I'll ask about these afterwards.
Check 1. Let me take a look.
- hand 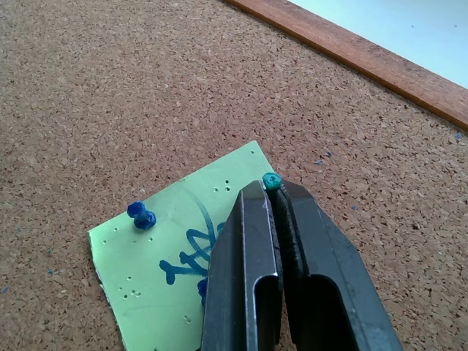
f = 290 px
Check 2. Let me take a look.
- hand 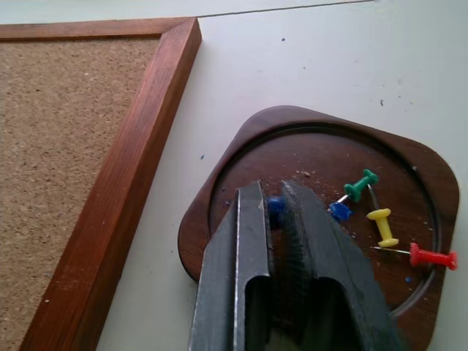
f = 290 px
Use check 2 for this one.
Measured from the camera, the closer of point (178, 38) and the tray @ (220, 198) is the tray @ (220, 198).
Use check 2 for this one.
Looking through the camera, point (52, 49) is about 190 millimeters away.
